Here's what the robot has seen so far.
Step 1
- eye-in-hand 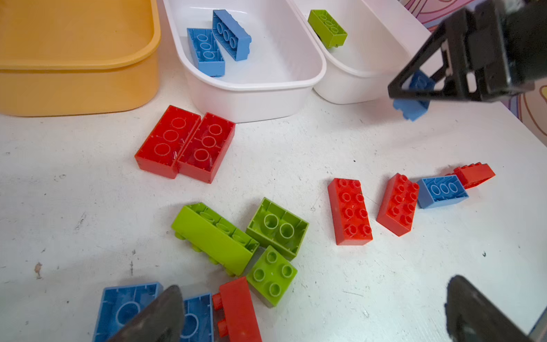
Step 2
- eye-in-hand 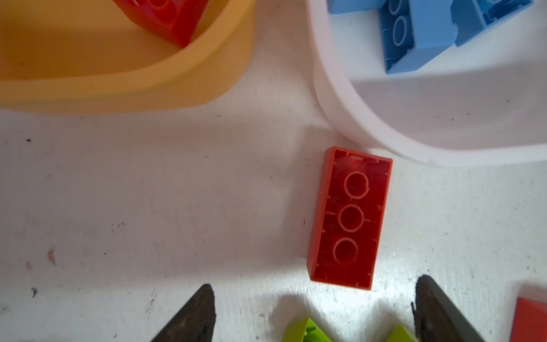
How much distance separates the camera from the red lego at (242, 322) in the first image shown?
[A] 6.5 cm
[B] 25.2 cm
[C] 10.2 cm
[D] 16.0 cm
[D]

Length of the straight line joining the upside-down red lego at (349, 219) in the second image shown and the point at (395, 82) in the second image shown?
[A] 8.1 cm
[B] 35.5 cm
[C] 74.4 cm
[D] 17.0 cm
[A]

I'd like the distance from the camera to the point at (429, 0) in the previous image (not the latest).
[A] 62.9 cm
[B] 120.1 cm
[A]

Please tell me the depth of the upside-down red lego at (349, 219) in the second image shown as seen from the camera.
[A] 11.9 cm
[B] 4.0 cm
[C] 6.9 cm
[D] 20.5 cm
[A]

